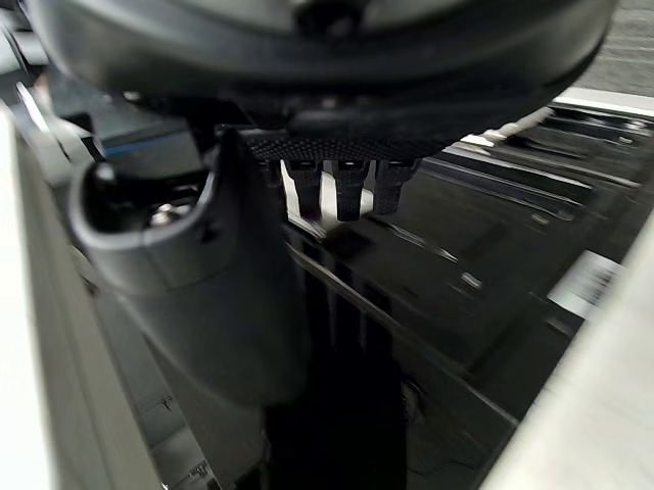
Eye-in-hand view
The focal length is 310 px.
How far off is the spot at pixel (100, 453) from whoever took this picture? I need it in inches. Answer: Roughly 3.3 inches.
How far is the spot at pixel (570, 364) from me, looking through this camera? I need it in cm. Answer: Roughly 11.7 centimetres.
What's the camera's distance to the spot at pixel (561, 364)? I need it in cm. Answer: Roughly 11.6 centimetres.
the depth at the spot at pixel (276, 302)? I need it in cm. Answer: Roughly 7.1 centimetres.
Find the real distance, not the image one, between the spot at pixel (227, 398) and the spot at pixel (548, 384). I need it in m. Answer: Roughly 0.109 metres.
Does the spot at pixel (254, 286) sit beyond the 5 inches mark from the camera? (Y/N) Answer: N.
